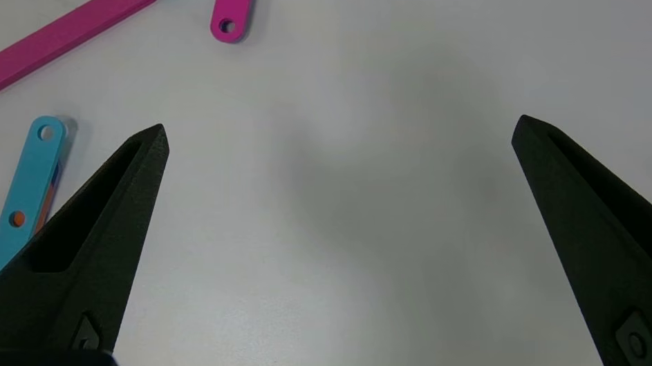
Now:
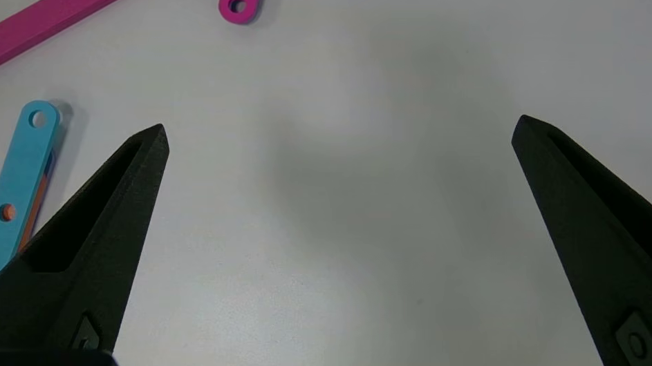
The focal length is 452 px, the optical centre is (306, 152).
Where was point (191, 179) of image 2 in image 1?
[187, 186]
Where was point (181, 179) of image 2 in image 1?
[177, 186]
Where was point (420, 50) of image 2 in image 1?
[395, 64]
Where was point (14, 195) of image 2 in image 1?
[24, 203]
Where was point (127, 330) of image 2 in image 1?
[130, 332]
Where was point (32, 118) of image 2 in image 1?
[40, 132]
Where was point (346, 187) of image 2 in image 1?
[330, 190]
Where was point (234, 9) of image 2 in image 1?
[224, 29]
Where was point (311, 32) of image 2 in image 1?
[295, 49]
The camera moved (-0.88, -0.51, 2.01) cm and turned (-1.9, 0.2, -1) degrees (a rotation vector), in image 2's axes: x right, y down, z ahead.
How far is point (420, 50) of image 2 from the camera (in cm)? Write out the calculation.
Match in image 1: (395, 64)
Lens distortion: small
Without the rotation = (395, 64) rotated by (1.9, -0.2, 1) degrees = (396, 50)
Disparity in x = 396 - 420 = -24 px
Pixels from centre = 396 - 306 = 90 px
Depth = (focal length · move right - pixels from centre · move ahead) / disparity = (452 · (-0.88) - 90 · 2.01) / (-24) = (-397.76 - 180.9) / (-24) = -578.66 / (-24) = 24.1 cm
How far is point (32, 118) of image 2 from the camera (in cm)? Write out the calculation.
Match in image 1: (40, 132)
Lens distortion: small
Without the rotation = (40, 132) rotated by (1.9, -0.2, 1) degrees = (38, 112)
Disparity in x = 38 - 32 = 6 px, too small to triangulate
Depth by eye ≈ 23.6 cm
